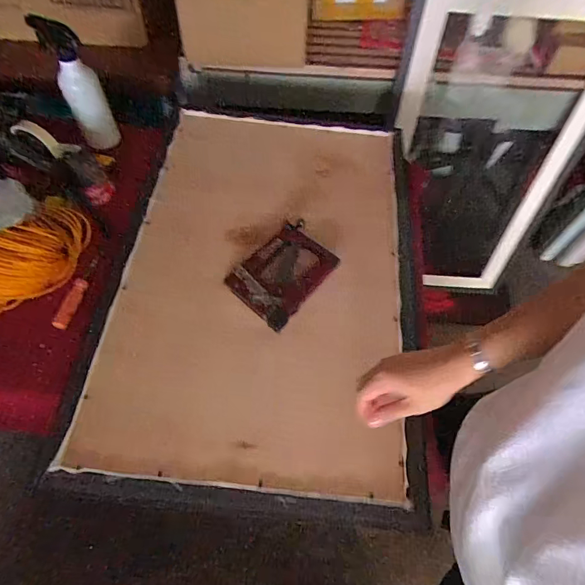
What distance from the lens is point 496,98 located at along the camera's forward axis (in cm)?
109.5

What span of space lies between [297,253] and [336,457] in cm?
31.9

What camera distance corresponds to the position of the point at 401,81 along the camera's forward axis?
103.6cm

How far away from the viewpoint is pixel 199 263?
27.88 inches

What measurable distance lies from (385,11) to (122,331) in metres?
1.11

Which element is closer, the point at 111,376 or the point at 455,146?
the point at 111,376

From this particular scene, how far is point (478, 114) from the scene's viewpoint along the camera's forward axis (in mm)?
1152

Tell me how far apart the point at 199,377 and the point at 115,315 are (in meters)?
0.17

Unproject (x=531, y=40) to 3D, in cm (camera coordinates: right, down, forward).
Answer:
(57.6, -60.6, 100.4)

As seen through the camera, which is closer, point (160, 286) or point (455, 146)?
point (160, 286)

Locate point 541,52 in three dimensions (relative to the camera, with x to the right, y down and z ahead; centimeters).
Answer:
(61.8, -59.8, 103.5)

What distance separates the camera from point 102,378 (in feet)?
2.01

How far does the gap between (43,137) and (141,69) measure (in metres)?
0.48

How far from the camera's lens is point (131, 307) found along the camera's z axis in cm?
67.9

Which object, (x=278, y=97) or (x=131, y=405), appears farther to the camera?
(x=278, y=97)

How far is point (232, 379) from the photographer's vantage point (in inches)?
24.74

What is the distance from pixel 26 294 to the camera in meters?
0.67

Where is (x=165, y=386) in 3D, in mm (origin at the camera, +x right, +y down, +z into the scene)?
(-189, 141, 620)

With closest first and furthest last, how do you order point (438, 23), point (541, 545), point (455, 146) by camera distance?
point (541, 545)
point (438, 23)
point (455, 146)

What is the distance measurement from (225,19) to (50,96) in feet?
1.55

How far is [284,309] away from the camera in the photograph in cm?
66.0

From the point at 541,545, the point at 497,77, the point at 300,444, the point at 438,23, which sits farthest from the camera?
the point at 497,77

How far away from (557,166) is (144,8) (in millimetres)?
1190
